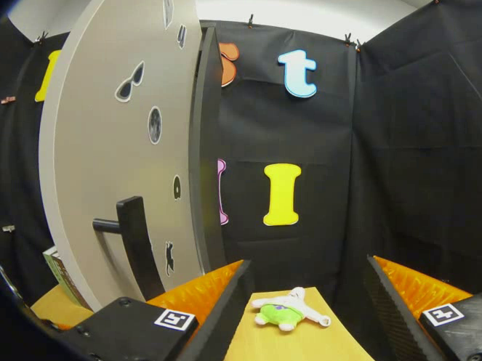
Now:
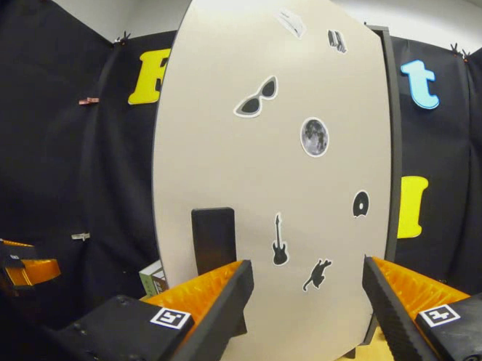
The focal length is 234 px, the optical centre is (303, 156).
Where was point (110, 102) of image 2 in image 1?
[22, 100]
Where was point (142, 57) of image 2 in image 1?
[50, 55]
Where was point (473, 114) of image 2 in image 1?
[357, 103]
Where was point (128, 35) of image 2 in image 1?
[45, 34]
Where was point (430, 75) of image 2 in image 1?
[311, 65]
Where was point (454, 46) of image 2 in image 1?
[347, 36]
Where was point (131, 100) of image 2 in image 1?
[37, 98]
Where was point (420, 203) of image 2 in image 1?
[293, 191]
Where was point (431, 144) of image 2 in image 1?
[304, 132]
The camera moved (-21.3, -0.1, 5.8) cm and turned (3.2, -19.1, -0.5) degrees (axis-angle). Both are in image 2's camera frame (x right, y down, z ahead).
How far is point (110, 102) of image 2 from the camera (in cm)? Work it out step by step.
In image 1: (22, 100)
Lens distortion: too large to triangulate
Depth by eye ≈ 66.4 cm
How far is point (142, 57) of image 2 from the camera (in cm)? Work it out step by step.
In image 1: (50, 55)
Lens distortion: too large to triangulate
Depth by eye ≈ 68.8 cm
